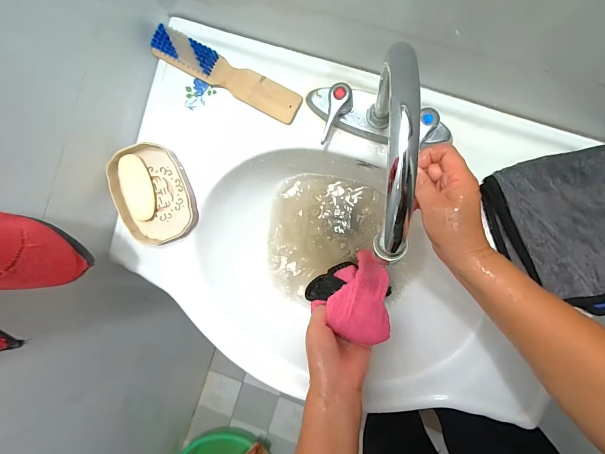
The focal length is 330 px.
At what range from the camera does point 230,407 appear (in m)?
1.266

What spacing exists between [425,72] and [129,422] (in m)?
1.134

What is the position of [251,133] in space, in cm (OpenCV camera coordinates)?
(-7.0, -12.9, 45.3)

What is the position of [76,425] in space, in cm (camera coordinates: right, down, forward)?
(-53.3, 46.8, 77.4)

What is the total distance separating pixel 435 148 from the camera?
1.141ft

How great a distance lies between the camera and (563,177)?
0.368 metres

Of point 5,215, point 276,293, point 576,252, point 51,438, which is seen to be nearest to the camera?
point 5,215

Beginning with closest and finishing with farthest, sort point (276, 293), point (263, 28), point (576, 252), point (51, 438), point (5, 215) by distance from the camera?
point (5, 215), point (576, 252), point (263, 28), point (276, 293), point (51, 438)

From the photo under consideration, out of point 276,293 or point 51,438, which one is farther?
point 51,438

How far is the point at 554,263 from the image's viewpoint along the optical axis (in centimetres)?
36.7

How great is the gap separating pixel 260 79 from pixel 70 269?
11.97 inches

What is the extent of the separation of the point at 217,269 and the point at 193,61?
28.3 cm

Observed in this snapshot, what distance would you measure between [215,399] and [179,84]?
1.202 m

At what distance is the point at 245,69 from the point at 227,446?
140.8 cm

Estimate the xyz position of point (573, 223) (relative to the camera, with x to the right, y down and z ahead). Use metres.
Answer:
(0.304, -0.003, 0.369)

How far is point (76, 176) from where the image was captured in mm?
402

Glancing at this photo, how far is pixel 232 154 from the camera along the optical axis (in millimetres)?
460

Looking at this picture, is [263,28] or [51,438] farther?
[51,438]

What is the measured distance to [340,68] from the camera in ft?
1.339

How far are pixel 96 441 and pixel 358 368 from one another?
2.840 ft

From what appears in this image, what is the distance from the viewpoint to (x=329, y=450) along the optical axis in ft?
1.066

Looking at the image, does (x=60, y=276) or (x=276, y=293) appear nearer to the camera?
(x=60, y=276)

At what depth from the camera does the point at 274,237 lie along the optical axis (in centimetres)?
52.7
